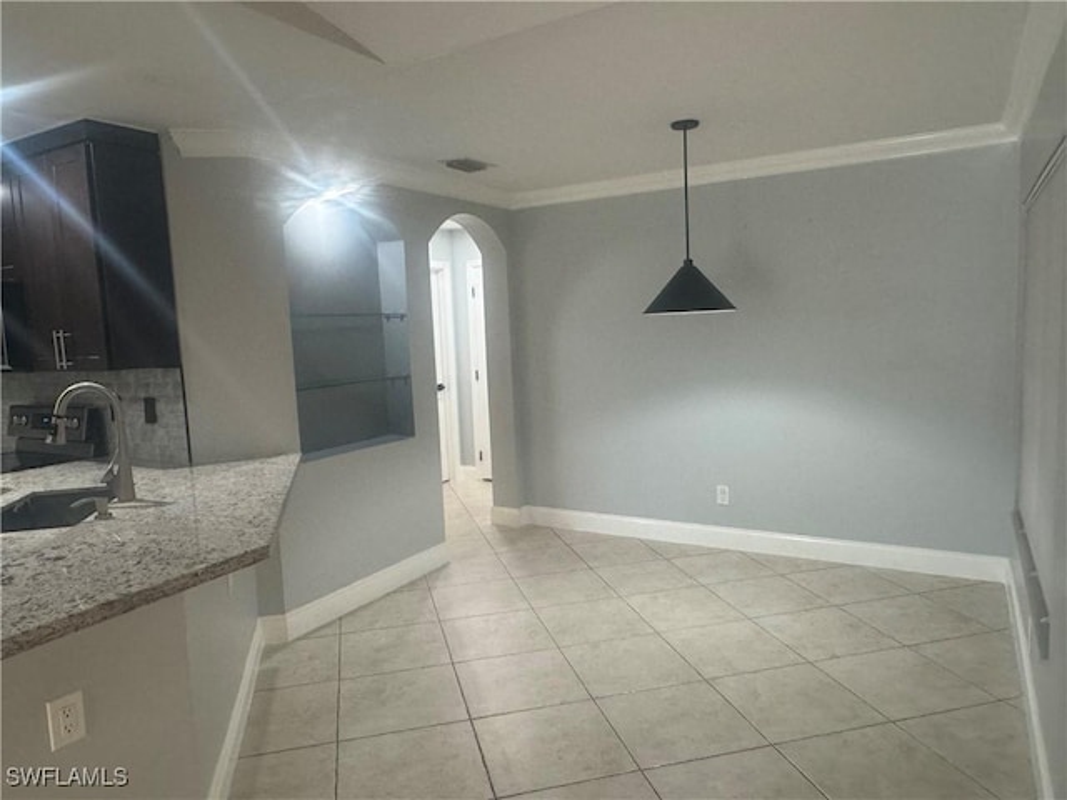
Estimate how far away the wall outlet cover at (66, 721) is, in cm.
156.3
